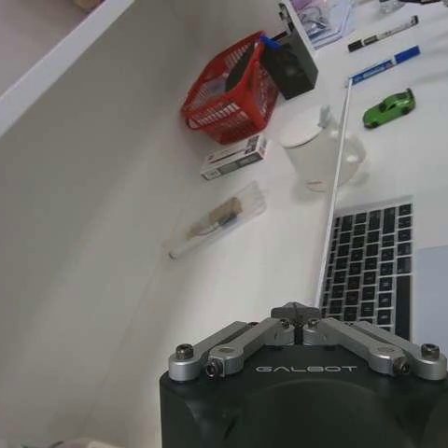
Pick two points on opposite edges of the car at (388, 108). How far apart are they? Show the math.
Real span ≈ 7.9 cm
Endpoints: (363, 120), (413, 98)
Span in pixels = √((413 - 363)² + (120 - 98)²) = 55 px
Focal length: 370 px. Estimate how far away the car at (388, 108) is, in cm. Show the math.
Distance from the camera = focal length · real span / span in pixels = 370 · 7.9 / 55 = 53.1 cm
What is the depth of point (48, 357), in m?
0.50
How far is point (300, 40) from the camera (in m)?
0.75
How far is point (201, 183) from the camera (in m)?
0.78
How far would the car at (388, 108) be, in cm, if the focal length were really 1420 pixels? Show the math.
Distance from the camera = focal length · real span / span in pixels = 1420 · 7.9 / 55 = 204.0 cm
